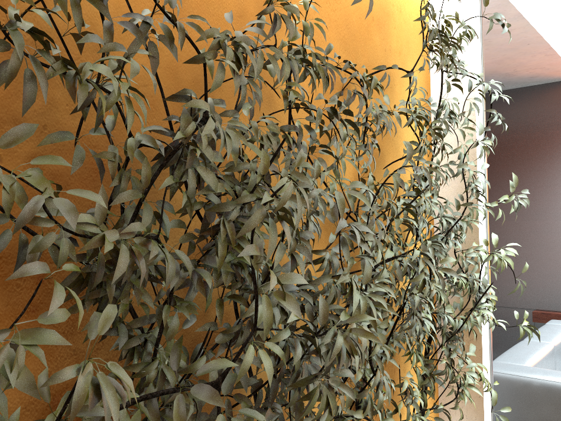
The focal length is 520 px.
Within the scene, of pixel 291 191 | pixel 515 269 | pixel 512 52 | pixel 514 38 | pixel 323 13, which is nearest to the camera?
pixel 291 191

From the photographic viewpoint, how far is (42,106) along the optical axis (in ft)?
4.01

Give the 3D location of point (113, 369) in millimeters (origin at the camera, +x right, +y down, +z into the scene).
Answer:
(-256, 243, 805)

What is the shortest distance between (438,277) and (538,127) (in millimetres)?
4582

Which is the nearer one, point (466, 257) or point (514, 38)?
point (466, 257)

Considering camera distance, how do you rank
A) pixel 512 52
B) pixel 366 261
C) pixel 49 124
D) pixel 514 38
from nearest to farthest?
pixel 49 124, pixel 366 261, pixel 514 38, pixel 512 52

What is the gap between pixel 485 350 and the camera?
2.83m

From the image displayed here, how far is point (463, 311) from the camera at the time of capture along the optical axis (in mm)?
2855

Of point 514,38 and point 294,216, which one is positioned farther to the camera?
point 514,38

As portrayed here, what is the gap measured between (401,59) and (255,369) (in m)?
1.76

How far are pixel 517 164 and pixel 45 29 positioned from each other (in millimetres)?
5446

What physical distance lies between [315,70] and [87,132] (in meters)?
0.68

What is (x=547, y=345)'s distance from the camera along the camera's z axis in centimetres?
382

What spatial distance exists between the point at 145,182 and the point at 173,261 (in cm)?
18

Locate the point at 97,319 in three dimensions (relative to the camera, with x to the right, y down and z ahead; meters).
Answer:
(-0.30, 0.18, 0.85)

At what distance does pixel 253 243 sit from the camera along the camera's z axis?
1.07 m

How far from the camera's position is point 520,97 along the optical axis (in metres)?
5.67

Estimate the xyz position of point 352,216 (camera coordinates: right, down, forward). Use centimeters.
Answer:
(31, 2, 228)

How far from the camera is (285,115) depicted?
76.2 inches

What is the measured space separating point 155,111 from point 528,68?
4516 millimetres

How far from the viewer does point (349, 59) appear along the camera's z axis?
7.53ft

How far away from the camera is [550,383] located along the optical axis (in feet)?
9.87

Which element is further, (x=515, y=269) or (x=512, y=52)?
(x=515, y=269)
